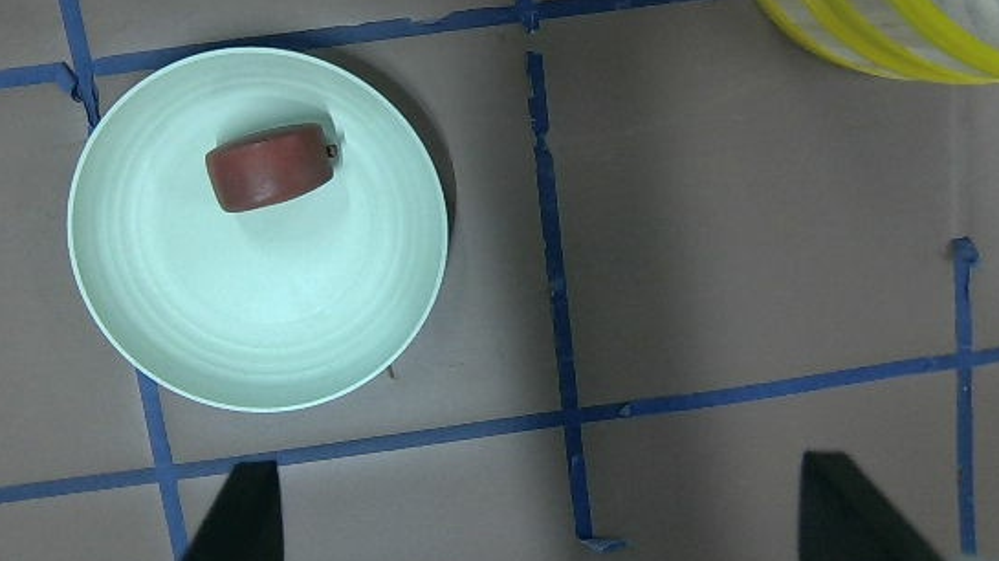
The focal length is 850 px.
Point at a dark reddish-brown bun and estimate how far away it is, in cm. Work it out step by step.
Position in the image: (268, 169)
Endpoints: (212, 184), (332, 150)
Size in pixels = sqrt((332 - 212)**2 + (184 - 150)**2) = 125 px
Physical size ~ 6.4 cm
Depth = focal length * physical size / size in pixels = 850 * 6.4 / 125 = 43.5 cm
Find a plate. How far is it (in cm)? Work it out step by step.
Position in the image: (261, 330)
Endpoints: (68, 231), (448, 231)
Size in pixels = 448 - 68 = 380 px
Physical size ~ 20.1 cm
Depth = focal length * physical size / size in pixels = 850 * 20.1 / 380 = 45.0 cm
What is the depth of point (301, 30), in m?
0.460
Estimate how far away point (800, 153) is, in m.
0.487
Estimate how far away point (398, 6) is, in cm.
46.1
